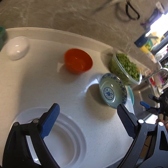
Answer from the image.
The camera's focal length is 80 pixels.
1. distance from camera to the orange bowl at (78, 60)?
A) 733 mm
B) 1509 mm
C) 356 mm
C) 356 mm
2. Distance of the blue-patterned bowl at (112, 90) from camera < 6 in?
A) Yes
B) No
B) No
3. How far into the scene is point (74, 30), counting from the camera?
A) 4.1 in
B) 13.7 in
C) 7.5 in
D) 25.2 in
B) 13.7 in
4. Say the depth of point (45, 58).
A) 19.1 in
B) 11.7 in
B) 11.7 in
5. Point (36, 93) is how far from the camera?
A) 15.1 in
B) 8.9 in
B) 8.9 in
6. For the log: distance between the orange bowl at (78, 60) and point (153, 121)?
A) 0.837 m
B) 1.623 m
A) 0.837 m
